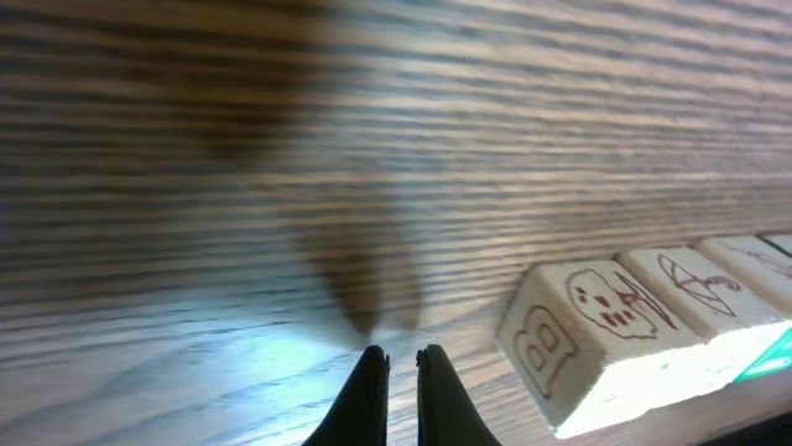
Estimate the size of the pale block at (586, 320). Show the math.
Actual size ≈ 4.4 cm
Opposite edges: (553, 265), (643, 412)
Size in pixels = √((643 - 553)² + (412 - 265)²) = 172 px
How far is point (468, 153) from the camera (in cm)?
7.6
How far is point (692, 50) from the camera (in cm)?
7.8
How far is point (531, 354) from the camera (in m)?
0.103
